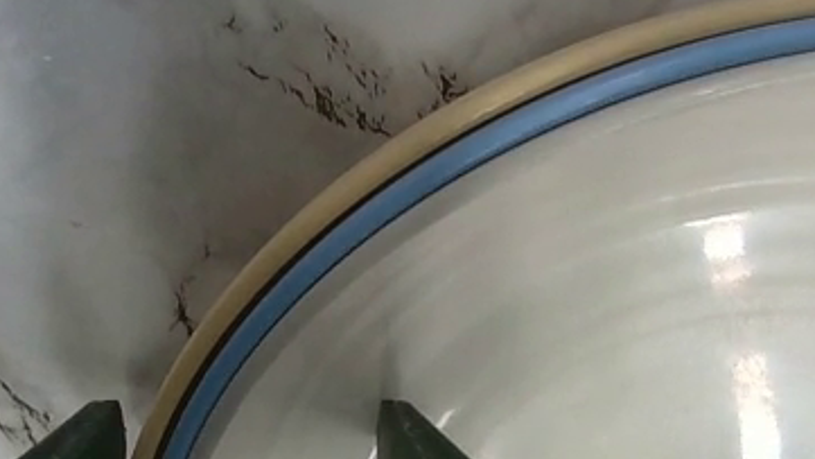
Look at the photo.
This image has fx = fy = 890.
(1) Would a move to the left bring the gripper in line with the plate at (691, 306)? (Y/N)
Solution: N.
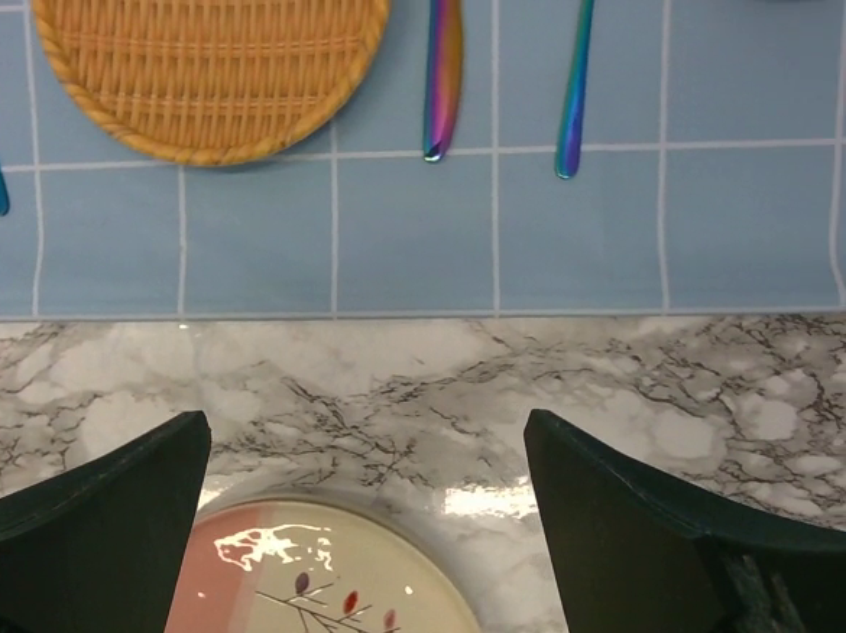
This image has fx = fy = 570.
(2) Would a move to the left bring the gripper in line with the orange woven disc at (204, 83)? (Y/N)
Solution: Y.
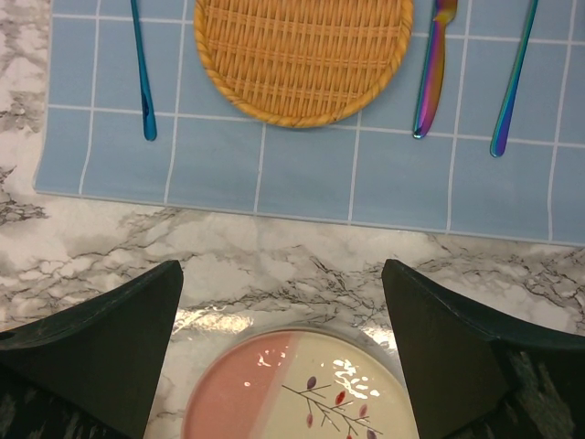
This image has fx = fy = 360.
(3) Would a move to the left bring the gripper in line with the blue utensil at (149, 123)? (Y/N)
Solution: Y.
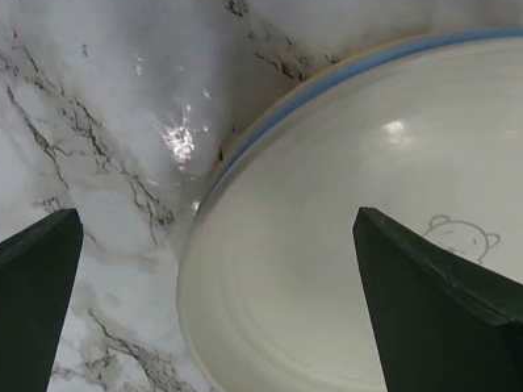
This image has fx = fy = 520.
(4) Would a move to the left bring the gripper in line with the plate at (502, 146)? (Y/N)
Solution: N.
